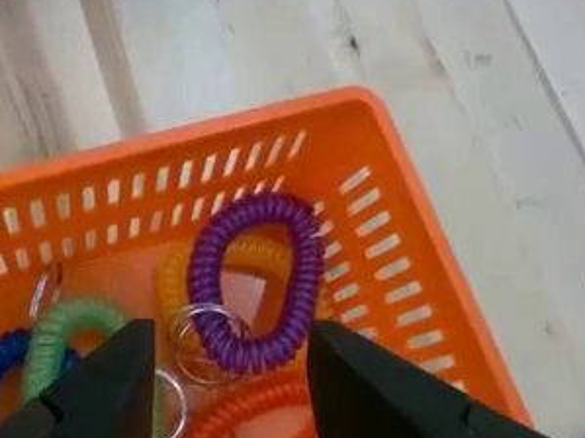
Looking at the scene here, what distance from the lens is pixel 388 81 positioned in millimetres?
262

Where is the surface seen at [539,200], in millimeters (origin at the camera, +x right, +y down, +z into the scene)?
(92, -7, 264)

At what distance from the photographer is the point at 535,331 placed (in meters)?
0.24

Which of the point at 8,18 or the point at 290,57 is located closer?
the point at 8,18

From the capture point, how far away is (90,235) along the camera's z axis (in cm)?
18.4

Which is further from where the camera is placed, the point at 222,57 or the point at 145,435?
the point at 222,57

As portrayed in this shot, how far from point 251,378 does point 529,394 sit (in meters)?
0.10

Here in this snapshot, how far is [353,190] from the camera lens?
19.5cm

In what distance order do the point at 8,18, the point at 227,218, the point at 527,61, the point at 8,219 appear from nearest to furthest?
the point at 8,219 → the point at 227,218 → the point at 8,18 → the point at 527,61

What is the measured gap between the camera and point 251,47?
0.25m

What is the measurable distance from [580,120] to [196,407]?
0.20 m

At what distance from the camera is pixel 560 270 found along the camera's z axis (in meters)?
0.26

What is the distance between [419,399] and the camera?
78mm

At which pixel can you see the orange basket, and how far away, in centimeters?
(135, 253), 20.2 centimeters

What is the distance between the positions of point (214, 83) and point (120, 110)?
0.04 m

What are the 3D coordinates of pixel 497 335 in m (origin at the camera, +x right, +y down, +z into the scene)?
(0.070, 0.041, 0.239)

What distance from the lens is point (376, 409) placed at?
0.261 feet
